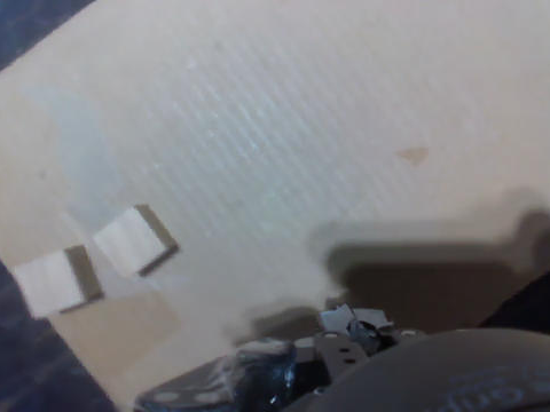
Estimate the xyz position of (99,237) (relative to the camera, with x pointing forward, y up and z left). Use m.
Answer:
(0.284, -0.017, 0.097)

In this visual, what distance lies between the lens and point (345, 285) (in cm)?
31.8

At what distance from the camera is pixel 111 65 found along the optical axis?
31.3 centimetres

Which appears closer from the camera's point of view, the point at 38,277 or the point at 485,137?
the point at 38,277

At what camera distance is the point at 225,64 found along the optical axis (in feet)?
1.030

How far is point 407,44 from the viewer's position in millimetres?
314

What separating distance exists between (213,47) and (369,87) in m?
0.097

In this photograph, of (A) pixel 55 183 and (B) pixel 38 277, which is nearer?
(B) pixel 38 277

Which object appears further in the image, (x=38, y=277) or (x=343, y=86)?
(x=343, y=86)

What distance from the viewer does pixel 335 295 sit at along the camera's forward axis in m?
0.318

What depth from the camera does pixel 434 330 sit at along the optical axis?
32.0cm

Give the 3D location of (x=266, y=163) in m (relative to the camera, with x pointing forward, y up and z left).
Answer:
(0.315, 0.026, 0.005)

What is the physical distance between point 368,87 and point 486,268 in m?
0.130

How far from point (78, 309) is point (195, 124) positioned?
135 mm

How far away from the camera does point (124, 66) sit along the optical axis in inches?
12.33

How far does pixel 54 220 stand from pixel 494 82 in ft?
0.909

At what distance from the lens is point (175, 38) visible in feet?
1.031

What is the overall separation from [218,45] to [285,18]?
44 millimetres

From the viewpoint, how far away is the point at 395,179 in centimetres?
31.5

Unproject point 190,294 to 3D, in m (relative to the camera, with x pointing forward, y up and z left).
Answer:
(0.318, -0.055, 0.052)

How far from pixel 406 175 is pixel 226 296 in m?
0.132
